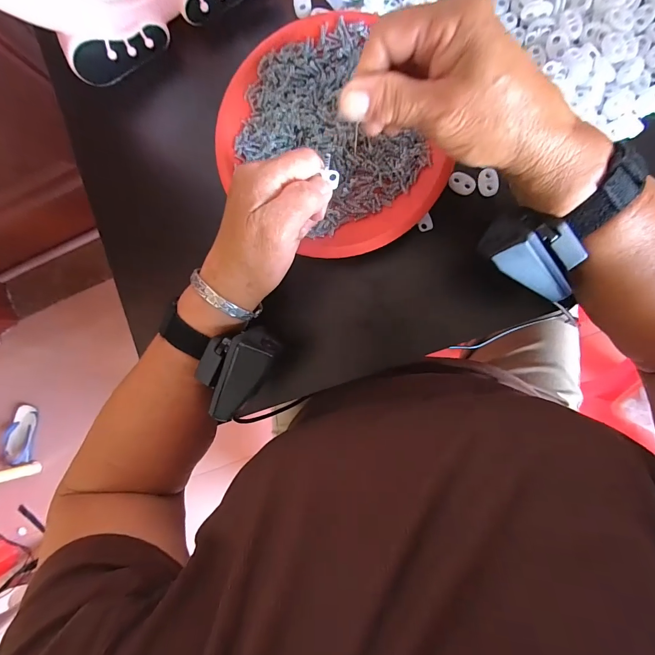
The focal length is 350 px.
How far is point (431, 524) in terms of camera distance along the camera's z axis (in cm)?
16.4

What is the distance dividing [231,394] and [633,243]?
270 millimetres

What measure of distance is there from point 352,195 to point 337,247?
5.2cm

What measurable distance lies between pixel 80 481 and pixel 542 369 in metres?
0.543

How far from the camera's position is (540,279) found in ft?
0.758

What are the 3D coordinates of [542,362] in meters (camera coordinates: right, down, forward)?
(0.304, 0.050, 0.494)

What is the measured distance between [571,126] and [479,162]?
4.8cm

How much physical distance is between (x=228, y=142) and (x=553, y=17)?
278 mm

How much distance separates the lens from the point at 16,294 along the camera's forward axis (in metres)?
1.248

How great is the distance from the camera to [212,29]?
0.338m

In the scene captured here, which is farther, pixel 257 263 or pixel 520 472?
pixel 257 263

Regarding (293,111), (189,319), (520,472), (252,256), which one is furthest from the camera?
(293,111)

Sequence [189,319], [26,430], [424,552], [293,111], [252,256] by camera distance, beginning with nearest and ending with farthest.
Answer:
[424,552], [252,256], [189,319], [293,111], [26,430]

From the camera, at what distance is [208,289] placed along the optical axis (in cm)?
23.1

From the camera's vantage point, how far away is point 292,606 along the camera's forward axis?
15.3cm

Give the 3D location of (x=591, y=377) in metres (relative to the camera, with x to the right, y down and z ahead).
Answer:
(0.472, 0.089, 0.623)

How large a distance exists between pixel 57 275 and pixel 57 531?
140.9 centimetres

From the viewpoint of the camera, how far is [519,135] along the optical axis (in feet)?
0.617

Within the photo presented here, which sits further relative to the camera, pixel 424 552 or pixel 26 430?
pixel 26 430

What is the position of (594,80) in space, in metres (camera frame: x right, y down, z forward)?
(0.209, -0.193, 0.275)

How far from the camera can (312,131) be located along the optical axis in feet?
0.978

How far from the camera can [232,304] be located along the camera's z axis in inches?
9.22

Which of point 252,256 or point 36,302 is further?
point 36,302
